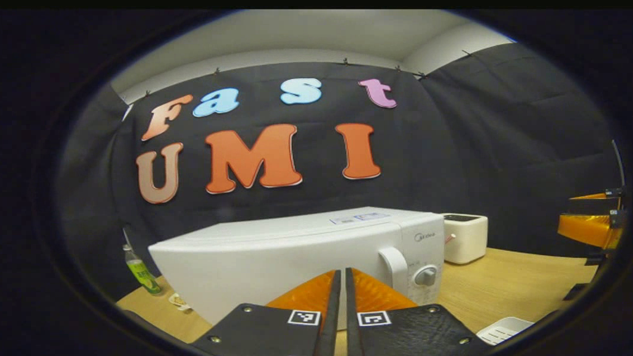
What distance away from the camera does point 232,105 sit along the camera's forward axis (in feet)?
2.462

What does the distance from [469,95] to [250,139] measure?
3.174ft

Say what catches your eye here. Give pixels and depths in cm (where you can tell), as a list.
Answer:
- white slotted tray (506,329)
- green-labelled clear bottle (143,272)
- light wooden tabletop (509,287)
- white box-shaped microwave oven (288,257): 15.5 cm
- toaster (464,237): 32.0 cm

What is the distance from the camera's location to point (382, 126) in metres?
0.676

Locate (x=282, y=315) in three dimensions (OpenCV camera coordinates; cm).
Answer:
(-1.8, 7.0, 6.4)

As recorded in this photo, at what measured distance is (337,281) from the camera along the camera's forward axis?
11.2 cm

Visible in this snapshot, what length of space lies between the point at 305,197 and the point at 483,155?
0.710 meters

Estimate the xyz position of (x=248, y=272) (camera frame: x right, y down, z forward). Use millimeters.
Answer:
(-67, 100, 153)

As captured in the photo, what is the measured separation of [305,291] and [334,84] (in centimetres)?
88.2

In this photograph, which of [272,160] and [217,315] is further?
[272,160]

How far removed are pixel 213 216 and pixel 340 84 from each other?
0.834 m

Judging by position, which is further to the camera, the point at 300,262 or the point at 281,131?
the point at 281,131

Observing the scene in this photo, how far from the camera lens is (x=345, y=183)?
0.668 meters

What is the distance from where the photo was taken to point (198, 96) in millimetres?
721

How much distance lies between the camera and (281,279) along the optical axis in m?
0.154

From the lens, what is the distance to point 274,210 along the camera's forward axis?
70.5cm

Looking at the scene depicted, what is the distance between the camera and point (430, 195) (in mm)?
551
